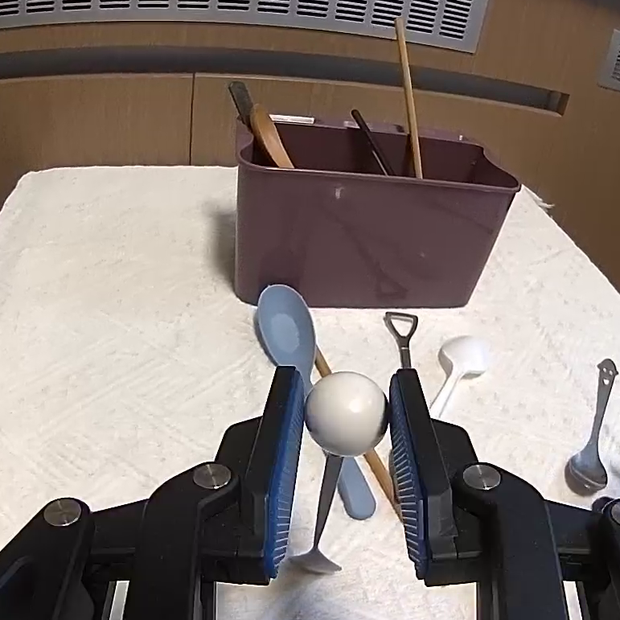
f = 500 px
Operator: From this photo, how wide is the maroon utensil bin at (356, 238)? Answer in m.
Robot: approximately 0.178 metres
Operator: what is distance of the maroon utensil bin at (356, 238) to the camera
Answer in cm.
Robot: approximately 31.3 centimetres
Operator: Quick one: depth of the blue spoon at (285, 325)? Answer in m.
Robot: approximately 0.302 metres
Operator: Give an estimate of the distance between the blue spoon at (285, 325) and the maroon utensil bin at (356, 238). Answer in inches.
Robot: approximately 2.8 inches
